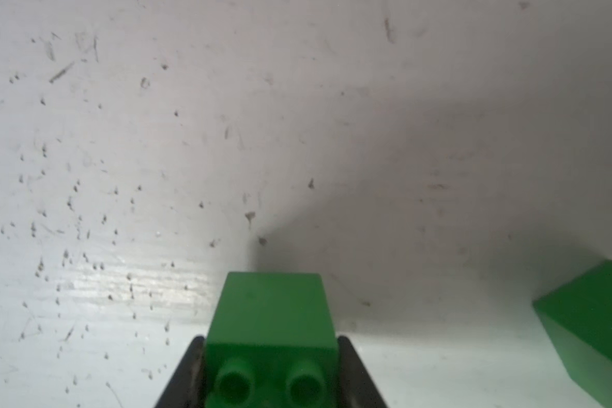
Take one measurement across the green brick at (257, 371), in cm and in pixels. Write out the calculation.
Actual size ≈ 2.9 cm
Opposite edges: (205, 371), (337, 371)
Apparent size = 337 - 205 = 132 px
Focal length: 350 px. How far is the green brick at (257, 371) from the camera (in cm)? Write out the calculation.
Depth = focal length * actual size / apparent size = 350 * 2.9 / 132 = 7.7 cm
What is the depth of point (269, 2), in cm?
12.5
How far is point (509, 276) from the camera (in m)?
0.13
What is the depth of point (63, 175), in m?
0.13
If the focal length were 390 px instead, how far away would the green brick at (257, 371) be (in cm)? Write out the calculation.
Depth = focal length * actual size / apparent size = 390 * 2.9 / 132 = 8.6 cm
